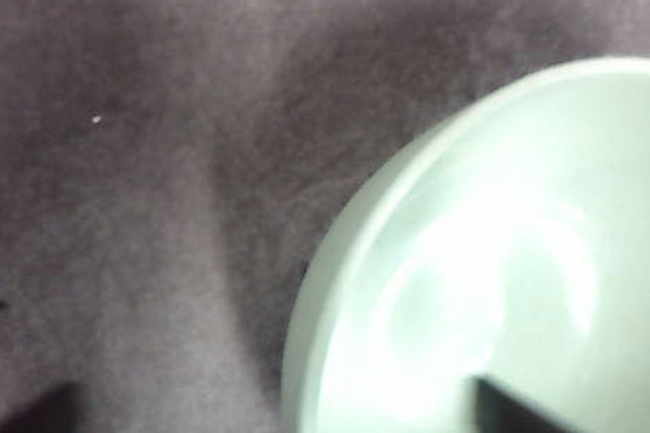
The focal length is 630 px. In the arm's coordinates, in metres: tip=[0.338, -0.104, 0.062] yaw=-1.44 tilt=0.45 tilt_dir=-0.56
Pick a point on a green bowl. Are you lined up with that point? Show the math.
Green bowl: pixel (528, 248)
Where the gripper would land: (281, 396)
Offset right in the picture ≈ 0.081 m
Offset up in the picture ≈ 0.027 m
Picture right, in the arm's axes = (cos(yaw), sin(yaw)) = (cos(-1.44), sin(-1.44)) = (0.130, -0.991)
Picture up, in the arm's axes = (-sin(yaw), cos(yaw)) = (0.991, 0.130)
Move = offset right × picture right + offset up × picture up = 0.081 × (0.130, -0.991) + 0.027 × (0.991, 0.130) = (0.037, -0.077) m
New position = tip + move = (0.338, -0.104) + (0.037, -0.077) = (0.375, -0.181) m
Length of the move = √(0.037² + (-0.077)²) = 0.085 m
Lined up (within 0.02 m)? 0.085 ≥ 0.02, so no
